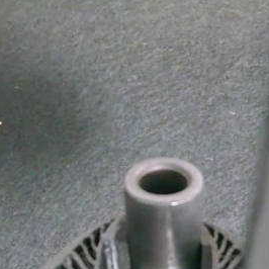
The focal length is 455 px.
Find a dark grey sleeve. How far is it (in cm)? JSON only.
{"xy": [163, 218], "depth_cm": 10.7}
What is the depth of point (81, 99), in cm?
20.1
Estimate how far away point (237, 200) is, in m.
0.199
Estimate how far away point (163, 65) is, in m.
0.205
